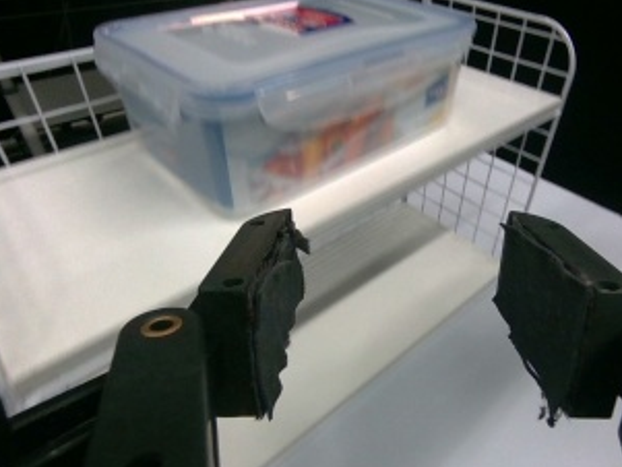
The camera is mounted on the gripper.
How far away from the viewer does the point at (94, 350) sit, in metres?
0.181 metres
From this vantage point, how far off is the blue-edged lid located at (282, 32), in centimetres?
26.1 centimetres
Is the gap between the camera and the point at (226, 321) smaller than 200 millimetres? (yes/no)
yes
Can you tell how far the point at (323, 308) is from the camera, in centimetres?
41.8 centimetres
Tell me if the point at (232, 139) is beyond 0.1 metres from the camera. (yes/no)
yes
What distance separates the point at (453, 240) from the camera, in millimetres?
484 millimetres
